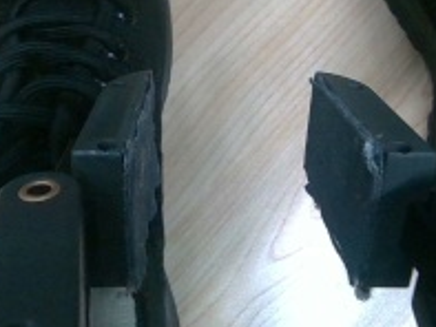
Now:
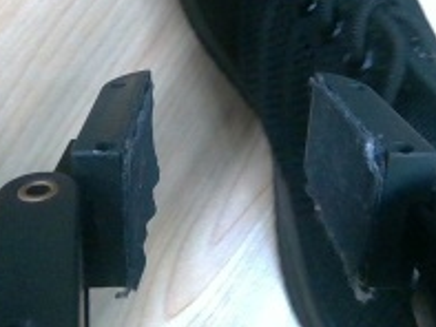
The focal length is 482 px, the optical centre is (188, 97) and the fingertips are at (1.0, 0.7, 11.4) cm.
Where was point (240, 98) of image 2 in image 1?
[407, 39]
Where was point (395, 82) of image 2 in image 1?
out of view
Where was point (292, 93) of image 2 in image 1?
out of view
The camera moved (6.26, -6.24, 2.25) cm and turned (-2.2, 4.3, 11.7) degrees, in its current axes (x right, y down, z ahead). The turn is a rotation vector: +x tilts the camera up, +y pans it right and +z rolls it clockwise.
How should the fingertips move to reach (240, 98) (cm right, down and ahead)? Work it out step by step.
In image 1: (407, 39)
Lens distortion: small
Without the rotation = (407, 39) rotated by (2.2, -4.3, -11.7) degrees = (349, -16)
Parallax in y = -16 − 98 = -114 px
Pixels from centre = -16 − 97 = -113 px
Depth = (focal length × move down − pixels from centre × move ahead) ÷ parallax = (482 × (-6.24) − (-113) × 2.25) ÷ (-114) = (-3007.68 − (-254.25)) ÷ (-114) = -2753.43 ÷ (-114) = 24.2 cm
Right of the camera = (x − centre x) × depth ÷ focal length = (240 − 188) × 24.2 ÷ 482 = 2.6 cm
Down from the camera = (y − centre y) × depth ÷ focal length = (98 − 97) × 24.2 ÷ 482 = 0.1 cm
From the fingertips = (right, down, depth) − fingertips = (2.6, 0.1, 24.2) − (1.0, 0.7, 11.4) = (1.6, -0.6, 12.8) cm
Is that point where the fingertips would close? no
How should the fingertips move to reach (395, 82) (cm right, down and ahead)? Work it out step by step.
In image 1: out of view, so can't triangulate
Depth by eye ≈ 12.3 cm
Right of the camera = (x − centre x) × depth ÷ focal length = (395 − 188) × 12.3 ÷ 482 = 5.3 cm
Down from the camera = (y − centre y) × depth ÷ focal length = (82 − 97) × 12.3 ÷ 482 = -0.4 cm
From the fingertips = (right, down, depth) − fingertips = (5.3, -0.4, 12.3) − (1.0, 0.7, 11.4) = (4.3, -1.1, 0.9) cm
Is that point where the fingertips would close? maybe
